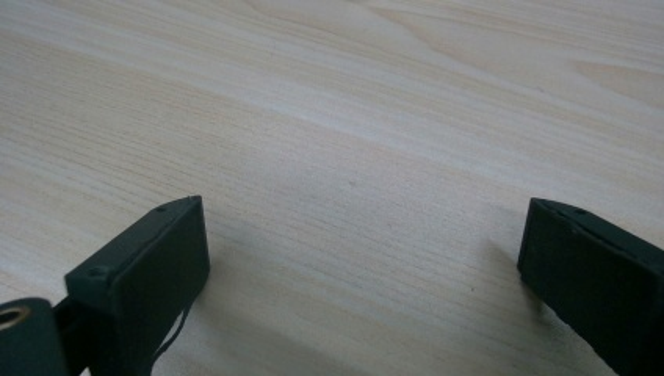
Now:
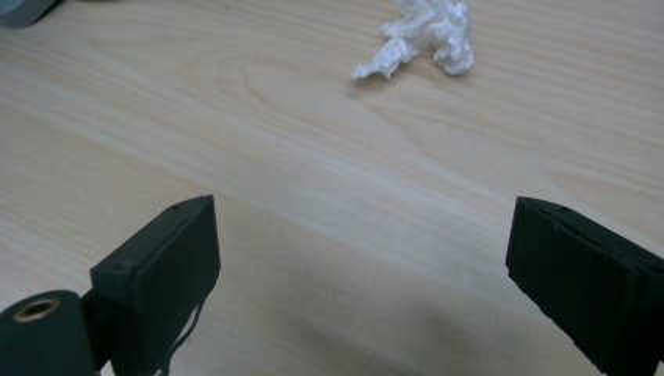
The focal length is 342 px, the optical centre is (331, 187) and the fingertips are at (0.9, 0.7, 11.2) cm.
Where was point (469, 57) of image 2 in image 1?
out of view
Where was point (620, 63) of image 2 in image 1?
out of view
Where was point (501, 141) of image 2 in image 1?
[517, 36]
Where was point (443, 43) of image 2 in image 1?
out of view
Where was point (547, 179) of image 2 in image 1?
[569, 69]
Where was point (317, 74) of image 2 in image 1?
out of view
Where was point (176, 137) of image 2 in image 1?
[163, 44]
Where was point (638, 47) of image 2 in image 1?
out of view
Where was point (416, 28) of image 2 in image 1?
out of view
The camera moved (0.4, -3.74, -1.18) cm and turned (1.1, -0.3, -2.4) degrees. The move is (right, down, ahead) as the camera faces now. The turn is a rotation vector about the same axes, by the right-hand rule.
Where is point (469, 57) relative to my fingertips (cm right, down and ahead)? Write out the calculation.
Same point in image 1: out of view, so can't triangulate
Depth by eye ≈ 17.0 cm
Right of the camera = (x - centre x) * depth / focal length = (469 - 331) * 17.0 / 342 = 6.9 cm
Down from the camera = (y - centre y) * depth / focal length = (57 - 187) * 17.0 / 342 = -6.5 cm
From the fingertips = (right, down, depth) - fingertips = (6.9, -6.5, 17.0) - (0.9, 0.7, 11.2) = (6.0, -7.2, 5.8) cm
Would the fingertips close on that exact spot? no
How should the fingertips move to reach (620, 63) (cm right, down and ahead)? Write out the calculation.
Same point in image 1: out of view, so can't triangulate
Depth by eye ≈ 18.4 cm
Right of the camera ≈ 15.8 cm
Down from the camera ≈ -6.8 cm
From the fingertips = (right, down, depth) - fingertips = (15.8, -6.8, 18.4) - (0.9, 0.7, 11.2) = (14.9, -7.5, 7.2) cm
Would the fingertips close on that exact spot? no
